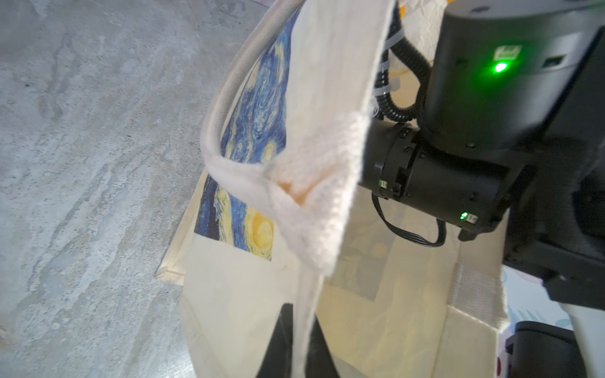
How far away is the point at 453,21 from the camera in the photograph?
8.8 centimetres

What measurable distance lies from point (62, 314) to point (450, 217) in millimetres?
361

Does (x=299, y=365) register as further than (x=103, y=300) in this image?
No

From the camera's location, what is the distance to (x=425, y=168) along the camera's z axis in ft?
0.449

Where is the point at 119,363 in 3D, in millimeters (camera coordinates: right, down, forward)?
(-198, 177, 233)

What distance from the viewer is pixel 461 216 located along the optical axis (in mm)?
133

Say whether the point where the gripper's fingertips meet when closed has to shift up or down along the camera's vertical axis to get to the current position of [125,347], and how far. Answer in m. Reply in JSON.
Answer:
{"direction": "down", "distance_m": 0.112}

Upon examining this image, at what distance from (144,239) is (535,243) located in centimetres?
34.2

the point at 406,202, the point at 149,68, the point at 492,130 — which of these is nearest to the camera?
the point at 492,130

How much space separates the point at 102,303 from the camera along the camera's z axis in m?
0.230

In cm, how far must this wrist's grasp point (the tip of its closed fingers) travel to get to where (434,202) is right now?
11.0

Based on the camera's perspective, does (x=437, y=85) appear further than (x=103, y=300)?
No

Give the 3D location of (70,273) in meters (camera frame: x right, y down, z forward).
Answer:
(-0.237, 0.079, 0.220)

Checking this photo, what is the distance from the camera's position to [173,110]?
0.945 ft

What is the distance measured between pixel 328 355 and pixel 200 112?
32.3cm

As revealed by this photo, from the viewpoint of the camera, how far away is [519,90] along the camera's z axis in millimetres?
86

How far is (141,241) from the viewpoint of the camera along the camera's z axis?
0.254 meters

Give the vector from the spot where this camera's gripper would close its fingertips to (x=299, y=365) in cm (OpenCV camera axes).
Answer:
(0.0, -0.2, -3.2)

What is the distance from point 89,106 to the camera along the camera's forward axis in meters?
0.242

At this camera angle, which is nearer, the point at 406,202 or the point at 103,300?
the point at 406,202

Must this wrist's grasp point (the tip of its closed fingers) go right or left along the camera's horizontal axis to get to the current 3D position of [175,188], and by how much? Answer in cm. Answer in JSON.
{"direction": "left", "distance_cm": 16.2}

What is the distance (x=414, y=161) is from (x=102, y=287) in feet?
1.071

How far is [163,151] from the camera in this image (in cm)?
27.6

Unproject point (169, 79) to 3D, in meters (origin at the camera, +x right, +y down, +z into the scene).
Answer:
(-0.175, -0.145, 0.289)

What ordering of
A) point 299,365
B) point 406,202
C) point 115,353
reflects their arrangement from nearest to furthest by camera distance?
point 299,365 → point 406,202 → point 115,353

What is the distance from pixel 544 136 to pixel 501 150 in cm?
1.5
